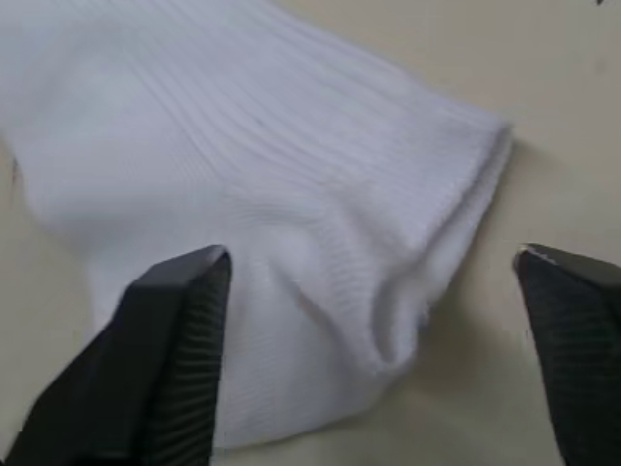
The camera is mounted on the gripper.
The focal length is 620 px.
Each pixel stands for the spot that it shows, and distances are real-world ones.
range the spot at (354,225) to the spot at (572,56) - 2 inches
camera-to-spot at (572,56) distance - 5 inches
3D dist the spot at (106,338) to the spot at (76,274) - 3 inches
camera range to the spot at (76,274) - 6 inches
